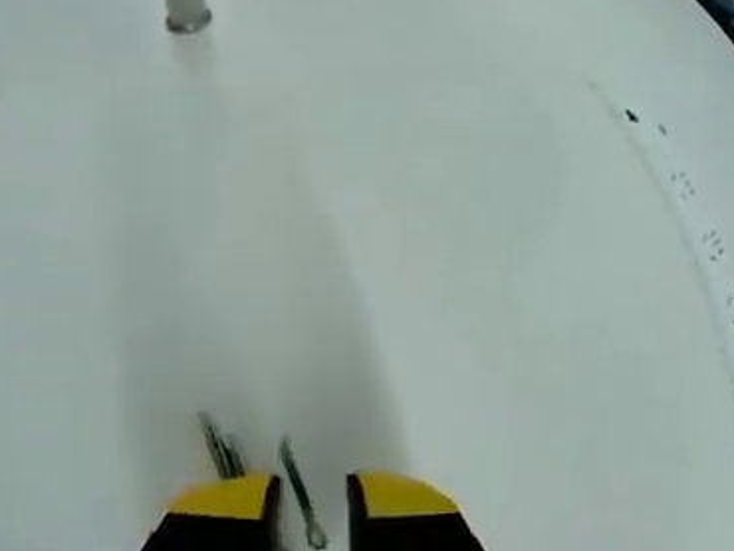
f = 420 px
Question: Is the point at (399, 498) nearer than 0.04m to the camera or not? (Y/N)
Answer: N

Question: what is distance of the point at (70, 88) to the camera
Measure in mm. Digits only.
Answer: 155

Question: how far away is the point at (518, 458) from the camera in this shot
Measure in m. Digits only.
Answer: 0.134

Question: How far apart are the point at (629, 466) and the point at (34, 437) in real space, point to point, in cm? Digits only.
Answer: 23.2

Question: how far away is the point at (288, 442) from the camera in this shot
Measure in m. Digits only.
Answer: 0.122

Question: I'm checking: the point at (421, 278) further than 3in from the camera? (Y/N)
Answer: Y

